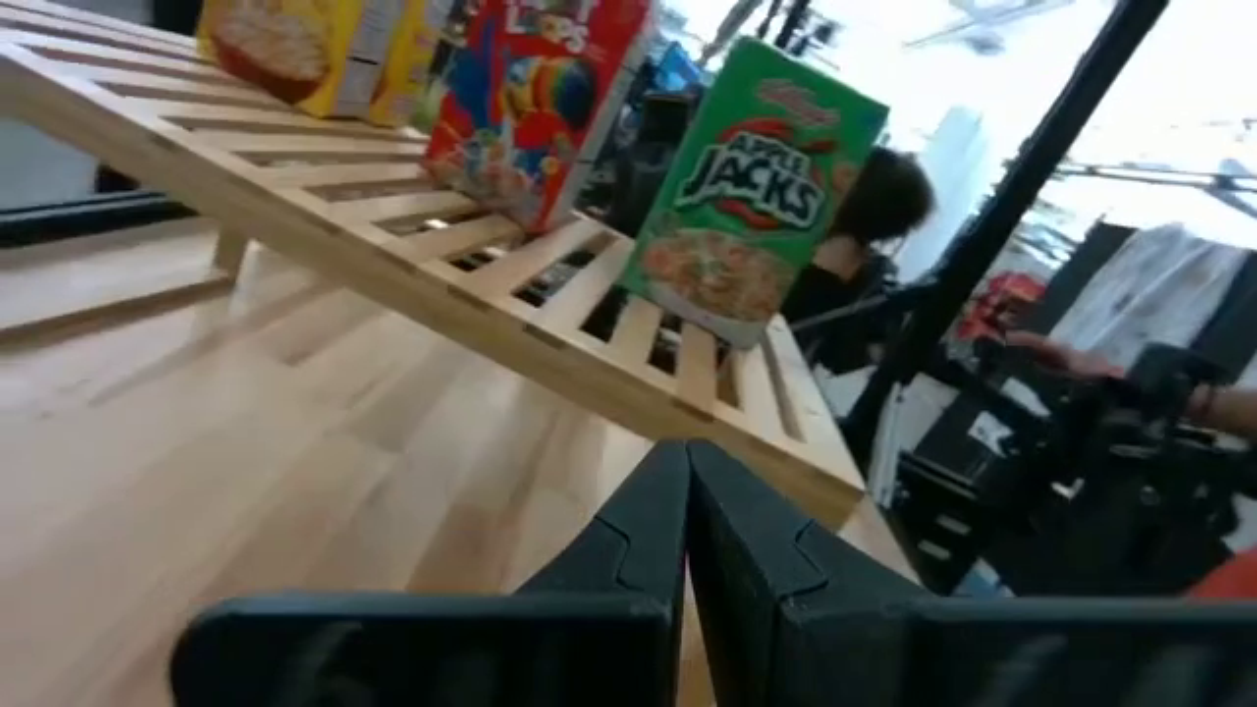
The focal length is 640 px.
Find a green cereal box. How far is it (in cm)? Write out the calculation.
Pixel: (782, 130)
Edges: (684, 316), (816, 71)
Size in the image = √((816 - 684)² + (316 - 71)²) = 278 px
Physical size ≈ 11.8 cm
Distance = focal length × physical size / size in the image = 640 × 11.8 / 278 = 27.2 cm
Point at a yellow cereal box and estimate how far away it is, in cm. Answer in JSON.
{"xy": [303, 48], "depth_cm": 31.9}
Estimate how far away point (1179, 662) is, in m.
0.036
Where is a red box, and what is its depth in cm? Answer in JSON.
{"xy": [535, 77], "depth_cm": 30.3}
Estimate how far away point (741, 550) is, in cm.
7.0
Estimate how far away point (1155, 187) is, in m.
3.658
